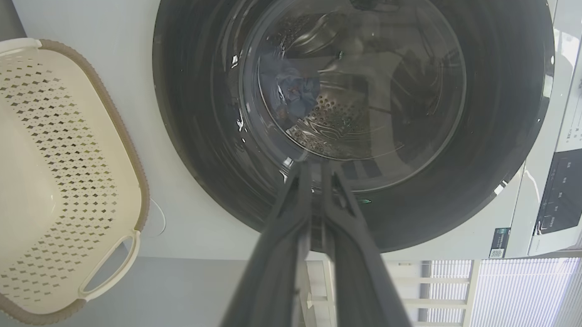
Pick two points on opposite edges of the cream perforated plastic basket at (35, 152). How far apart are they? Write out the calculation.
Physical span ~ 29.7 cm
Edges: (35, 40), (35, 323)
Apparent span = 323 - 40 = 283 px
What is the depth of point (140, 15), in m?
0.380
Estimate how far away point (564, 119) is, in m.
0.423
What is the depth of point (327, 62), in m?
0.427
